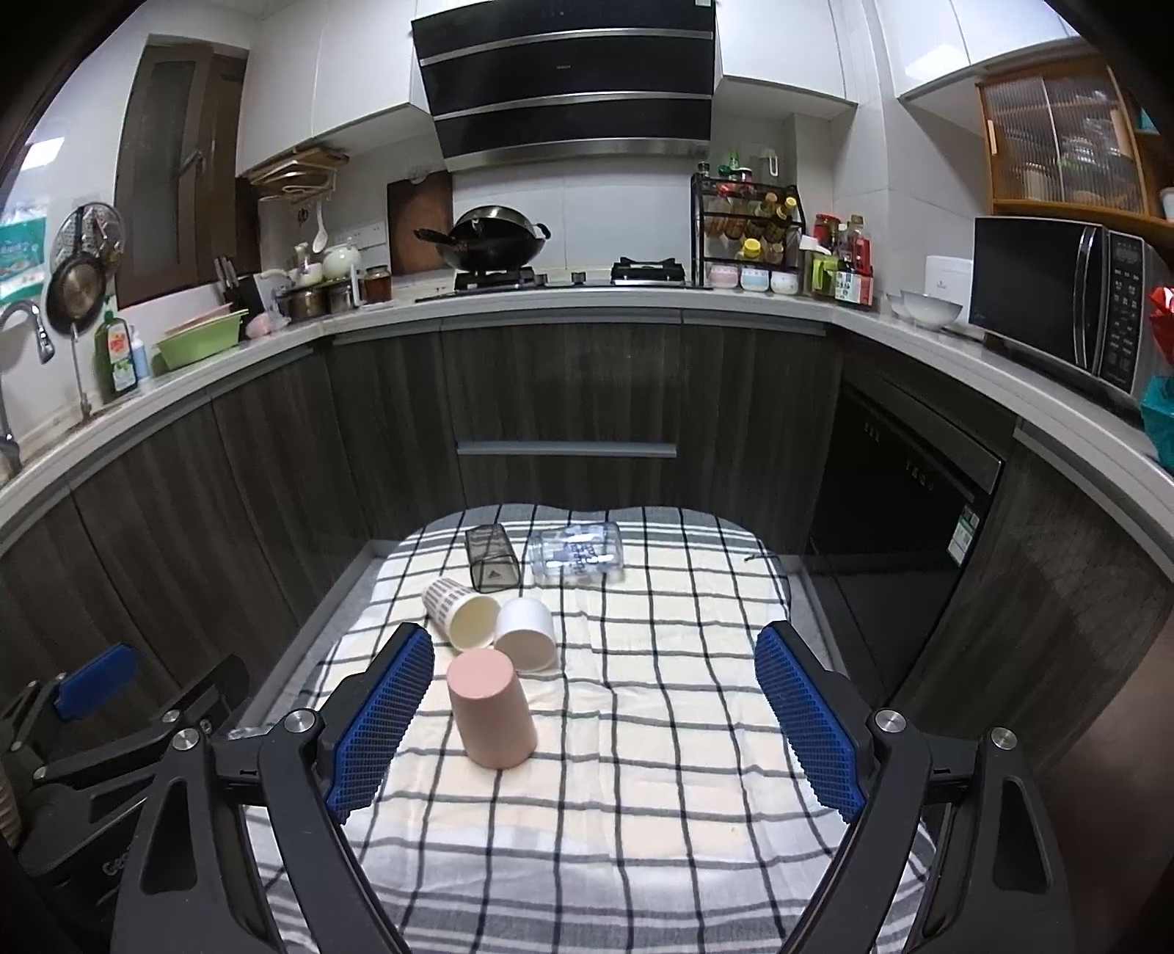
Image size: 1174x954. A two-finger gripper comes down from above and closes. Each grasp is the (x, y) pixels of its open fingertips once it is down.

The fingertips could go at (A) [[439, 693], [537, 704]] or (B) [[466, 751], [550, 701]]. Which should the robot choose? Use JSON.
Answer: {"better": "A", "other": "slips"}

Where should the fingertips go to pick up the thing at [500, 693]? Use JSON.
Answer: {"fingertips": [[442, 711], [532, 687]]}

